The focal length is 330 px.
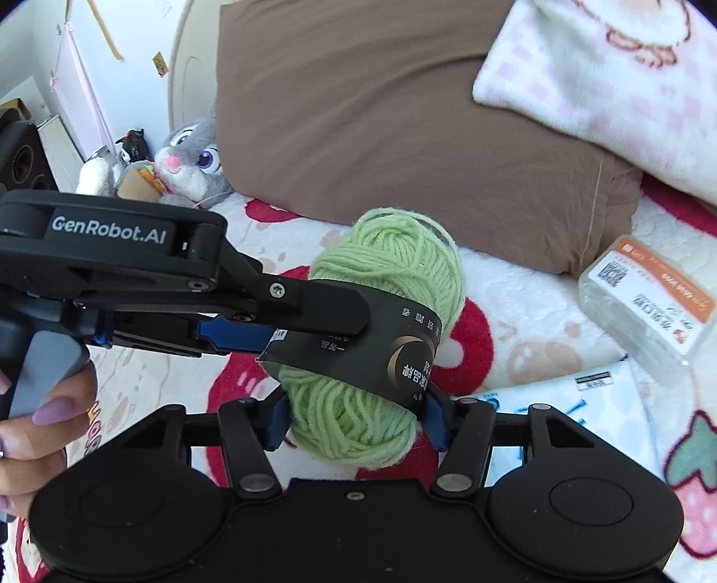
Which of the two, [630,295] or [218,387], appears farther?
[218,387]

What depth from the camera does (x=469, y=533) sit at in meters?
0.044

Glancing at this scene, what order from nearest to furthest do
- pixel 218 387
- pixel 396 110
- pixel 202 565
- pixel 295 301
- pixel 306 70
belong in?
pixel 202 565 → pixel 295 301 → pixel 396 110 → pixel 218 387 → pixel 306 70

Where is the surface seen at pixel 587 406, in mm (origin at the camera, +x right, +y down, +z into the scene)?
(118, 49, 134)

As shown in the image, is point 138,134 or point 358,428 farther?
point 138,134

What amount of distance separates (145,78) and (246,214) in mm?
941

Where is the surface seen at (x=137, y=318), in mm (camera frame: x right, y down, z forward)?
(-103, 4, 134)

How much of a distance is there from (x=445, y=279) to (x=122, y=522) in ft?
0.428

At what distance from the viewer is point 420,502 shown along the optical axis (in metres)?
0.052

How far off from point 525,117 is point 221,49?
511 millimetres

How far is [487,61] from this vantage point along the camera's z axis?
185 millimetres

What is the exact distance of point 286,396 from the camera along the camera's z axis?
0.396 feet

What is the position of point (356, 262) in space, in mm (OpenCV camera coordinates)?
(1, -18, 125)

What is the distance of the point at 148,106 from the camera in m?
0.931

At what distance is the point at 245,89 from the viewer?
39.4cm

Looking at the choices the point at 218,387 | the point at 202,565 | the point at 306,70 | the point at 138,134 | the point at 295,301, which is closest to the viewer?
the point at 202,565

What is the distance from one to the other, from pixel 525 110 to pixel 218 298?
0.233 m

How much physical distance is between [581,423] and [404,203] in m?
0.221

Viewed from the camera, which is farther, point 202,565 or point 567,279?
point 567,279

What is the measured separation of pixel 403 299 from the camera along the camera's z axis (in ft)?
0.381

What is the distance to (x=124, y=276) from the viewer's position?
0.229 ft

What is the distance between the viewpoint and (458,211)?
0.245 metres

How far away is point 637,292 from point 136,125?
1.680 m
